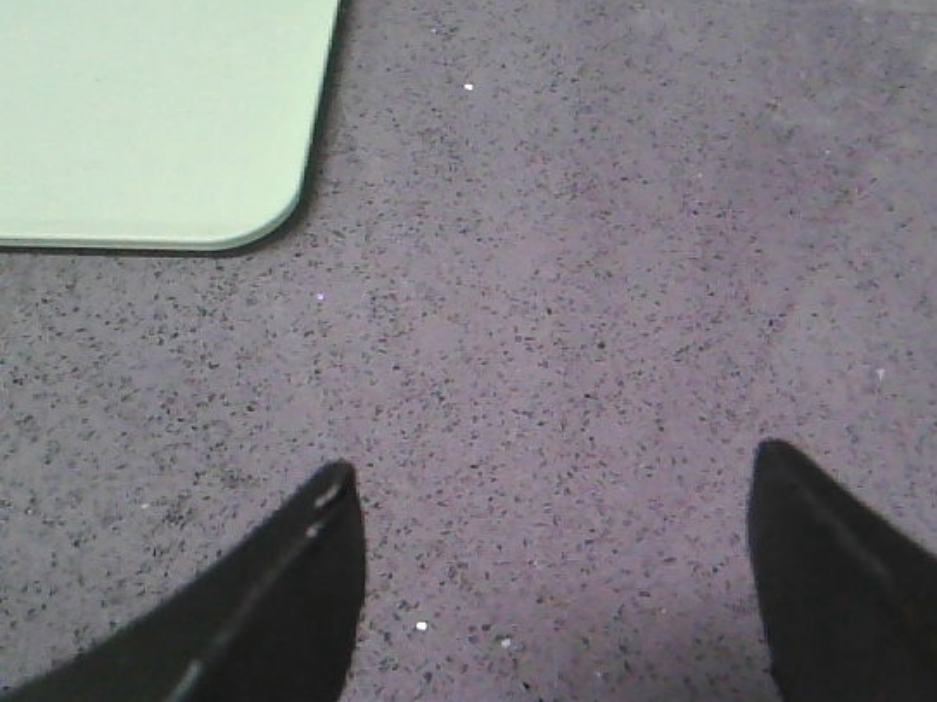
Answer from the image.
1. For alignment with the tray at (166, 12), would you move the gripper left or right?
left
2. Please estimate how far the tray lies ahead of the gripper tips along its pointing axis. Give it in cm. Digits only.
37.3
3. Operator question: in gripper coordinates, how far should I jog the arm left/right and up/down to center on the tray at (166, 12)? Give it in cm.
left 20.6 / up 4.5
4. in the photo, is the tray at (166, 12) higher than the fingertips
yes
